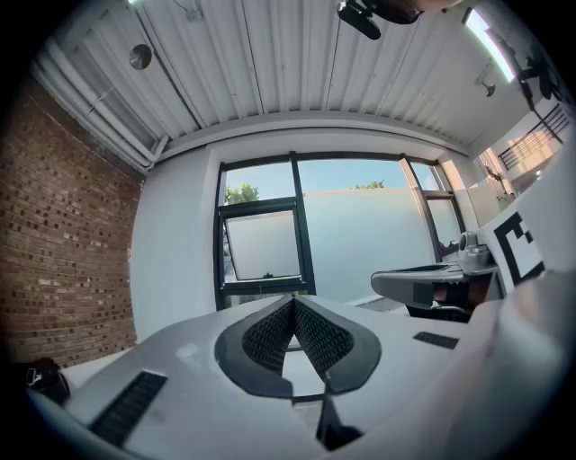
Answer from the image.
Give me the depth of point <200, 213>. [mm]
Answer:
about 1108 millimeters
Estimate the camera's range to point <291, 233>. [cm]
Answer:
about 151.8 centimeters
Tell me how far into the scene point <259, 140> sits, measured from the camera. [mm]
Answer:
about 1331 millimeters
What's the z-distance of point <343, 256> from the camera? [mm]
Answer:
about 1313 millimeters
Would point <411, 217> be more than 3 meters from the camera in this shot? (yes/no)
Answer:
no
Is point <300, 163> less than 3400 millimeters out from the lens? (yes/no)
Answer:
yes
